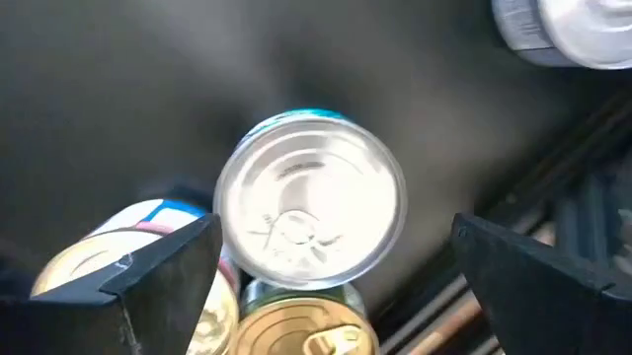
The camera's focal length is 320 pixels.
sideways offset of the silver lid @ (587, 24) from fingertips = Right: 4 inches
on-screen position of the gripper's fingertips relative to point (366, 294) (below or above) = Above
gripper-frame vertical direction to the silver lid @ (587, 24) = Up
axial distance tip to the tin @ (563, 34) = 2 inches
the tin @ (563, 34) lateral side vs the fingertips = Right
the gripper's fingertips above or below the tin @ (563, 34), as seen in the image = Below
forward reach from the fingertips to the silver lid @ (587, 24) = 2 inches
